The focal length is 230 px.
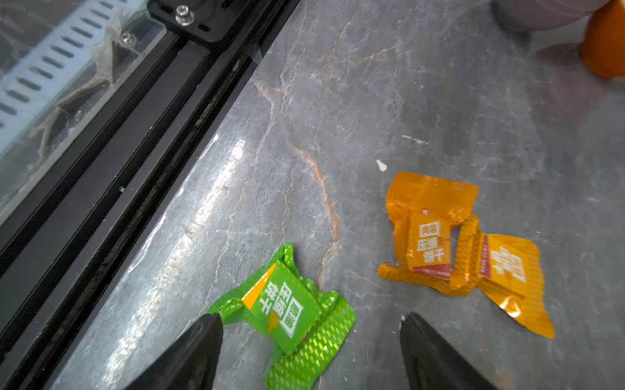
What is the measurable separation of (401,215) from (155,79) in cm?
22.9

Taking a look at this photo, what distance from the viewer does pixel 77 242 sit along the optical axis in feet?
0.491

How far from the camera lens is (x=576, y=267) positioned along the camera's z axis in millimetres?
201

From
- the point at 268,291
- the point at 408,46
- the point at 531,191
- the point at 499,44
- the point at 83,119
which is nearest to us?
the point at 268,291

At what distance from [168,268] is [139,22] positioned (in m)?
0.197

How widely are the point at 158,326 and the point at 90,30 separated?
8.82 inches

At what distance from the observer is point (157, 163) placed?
0.551ft

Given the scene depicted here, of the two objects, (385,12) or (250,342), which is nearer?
(250,342)

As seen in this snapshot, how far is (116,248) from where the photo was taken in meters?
0.158

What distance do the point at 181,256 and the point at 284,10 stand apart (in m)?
0.238

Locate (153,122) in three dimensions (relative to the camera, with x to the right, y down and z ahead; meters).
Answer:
(-0.124, -0.053, 0.176)

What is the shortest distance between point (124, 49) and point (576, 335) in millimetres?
425

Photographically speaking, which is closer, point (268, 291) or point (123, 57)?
point (268, 291)

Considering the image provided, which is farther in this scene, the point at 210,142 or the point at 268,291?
the point at 210,142

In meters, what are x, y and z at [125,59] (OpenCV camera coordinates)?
(-0.152, -0.103, 0.185)

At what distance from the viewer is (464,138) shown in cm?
22.2

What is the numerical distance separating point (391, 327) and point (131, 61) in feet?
0.922

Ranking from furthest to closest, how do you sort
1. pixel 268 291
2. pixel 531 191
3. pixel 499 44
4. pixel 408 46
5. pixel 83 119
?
1. pixel 499 44
2. pixel 408 46
3. pixel 531 191
4. pixel 83 119
5. pixel 268 291

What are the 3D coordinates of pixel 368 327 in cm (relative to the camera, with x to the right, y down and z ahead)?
(3.9, 8.8, 16.2)

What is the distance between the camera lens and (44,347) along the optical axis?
5.37 inches

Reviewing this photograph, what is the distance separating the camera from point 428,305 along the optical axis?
0.567 ft

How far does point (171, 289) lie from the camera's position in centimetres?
15.0

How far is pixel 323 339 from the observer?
0.148 metres
